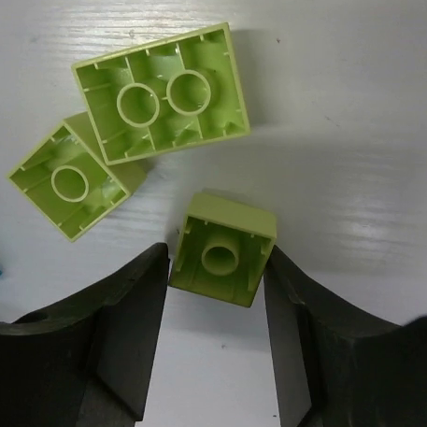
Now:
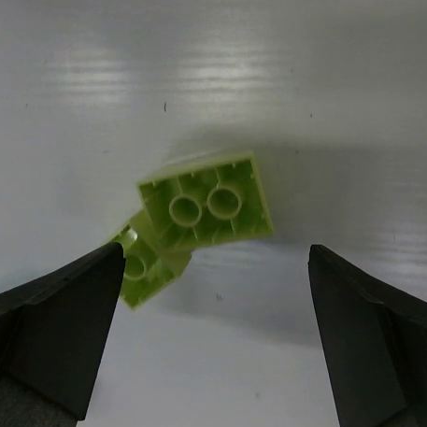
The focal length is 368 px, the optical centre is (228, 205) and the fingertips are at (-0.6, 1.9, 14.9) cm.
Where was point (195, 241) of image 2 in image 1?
[151, 147]
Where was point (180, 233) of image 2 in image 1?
[132, 137]
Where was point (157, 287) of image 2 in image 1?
[102, 211]
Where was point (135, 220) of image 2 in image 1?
[71, 120]
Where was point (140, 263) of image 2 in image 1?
[80, 179]
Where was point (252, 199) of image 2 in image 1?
[225, 87]
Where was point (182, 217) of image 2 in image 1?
[134, 113]
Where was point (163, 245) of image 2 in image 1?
[109, 154]
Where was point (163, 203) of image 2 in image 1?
[108, 95]
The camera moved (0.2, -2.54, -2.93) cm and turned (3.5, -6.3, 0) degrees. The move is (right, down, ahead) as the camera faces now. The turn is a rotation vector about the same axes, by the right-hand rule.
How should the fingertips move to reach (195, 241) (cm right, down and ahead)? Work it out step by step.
In image 1: (151, 147)
Lens distortion: small
With the camera's turn undone = (151, 147) rotated by (-3.5, 6.3, 0) degrees = (193, 171)
Parallax in y = 171 - 241 = -70 px
Pixels from centre = 171 - 205 = -34 px
Depth = (focal length · move down - pixels from centre · move ahead) / parallax = (368 · (-2.54) - (-34) · (-2.93)) / (-70) = (-934.72 - 99.62) / (-70) = -1034.34 / (-70) = 14.8 cm
Right of the camera = (x - centre x) · depth / focal length = (195 - 228) · 14.8 / 368 = -1.3 cm
Down from the camera = (y - centre y) · depth / focal length = (241 - 205) · 14.8 / 368 = 1.4 cm
Offset = (right, down, depth) - fingertips = (-1.3, 1.4, 14.8) - (-0.6, 1.9, 14.9) = (-0.7, -0.5, -0.1) cm
Between the fingers? yes
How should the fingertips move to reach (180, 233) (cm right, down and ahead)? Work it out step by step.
In image 1: (132, 137)
Lens distortion: small
With the camera's turn undone = (132, 137) rotated by (-3.5, 6.3, 0) degrees = (175, 161)
Parallax in y = 161 - 233 = -72 px
Pixels from centre = 161 - 205 = -44 px
Depth = (focal length · move down - pixels from centre · move ahead) / parallax = (368 · (-2.54) - (-44) · (-2.93)) / (-72) = (-934.72 - 128.92) / (-72) = -1063.64 / (-72) = 14.8 cm
Right of the camera = (x - centre x) · depth / focal length = (180 - 228) · 14.8 / 368 = -1.9 cm
Down from the camera = (y - centre y) · depth / focal length = (233 - 205) · 14.8 / 368 = 1.1 cm
Offset = (right, down, depth) - fingertips = (-1.9, 1.1, 14.8) - (-0.6, 1.9, 14.9) = (-1.3, -0.8, -0.1) cm
Between the fingers? yes
